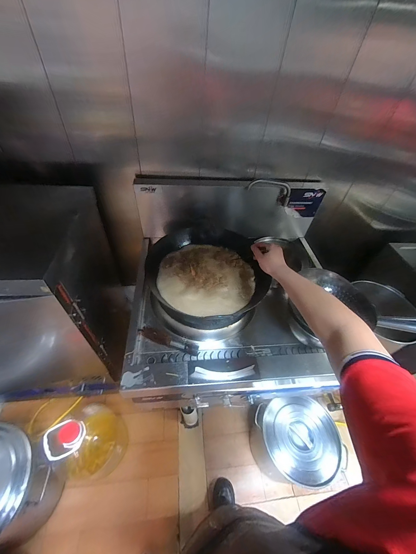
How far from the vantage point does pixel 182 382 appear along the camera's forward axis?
72.0 cm

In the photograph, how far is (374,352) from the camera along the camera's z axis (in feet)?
1.039

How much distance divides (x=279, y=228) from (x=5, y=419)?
1.974 m

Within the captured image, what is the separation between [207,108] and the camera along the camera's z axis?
875 millimetres

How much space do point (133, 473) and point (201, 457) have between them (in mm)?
366

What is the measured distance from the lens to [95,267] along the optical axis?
1.050m

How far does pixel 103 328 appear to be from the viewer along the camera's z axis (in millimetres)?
1130

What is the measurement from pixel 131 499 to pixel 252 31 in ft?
6.712

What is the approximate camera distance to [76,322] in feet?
2.448

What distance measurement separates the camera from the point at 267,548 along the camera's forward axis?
256mm

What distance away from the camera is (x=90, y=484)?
1106 mm

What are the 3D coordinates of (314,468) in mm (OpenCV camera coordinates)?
(483, 869, 1006)

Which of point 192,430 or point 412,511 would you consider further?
point 192,430

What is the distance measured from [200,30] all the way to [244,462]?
193.8cm

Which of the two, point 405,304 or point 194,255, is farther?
point 405,304

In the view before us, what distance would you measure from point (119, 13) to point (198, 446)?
1.879 m

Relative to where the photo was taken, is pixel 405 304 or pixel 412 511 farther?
pixel 405 304

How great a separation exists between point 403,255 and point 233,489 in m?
1.606

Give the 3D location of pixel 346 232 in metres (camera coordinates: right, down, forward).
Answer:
(0.989, -0.319, 1.585)

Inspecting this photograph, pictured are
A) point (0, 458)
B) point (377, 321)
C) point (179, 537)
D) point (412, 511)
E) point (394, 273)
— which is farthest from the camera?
point (394, 273)

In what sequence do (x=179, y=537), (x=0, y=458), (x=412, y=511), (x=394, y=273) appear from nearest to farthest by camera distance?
(x=412, y=511) → (x=0, y=458) → (x=179, y=537) → (x=394, y=273)

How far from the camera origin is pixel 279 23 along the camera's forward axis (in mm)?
705

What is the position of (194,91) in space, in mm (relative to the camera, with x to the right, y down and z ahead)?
(-51, -702, 836)
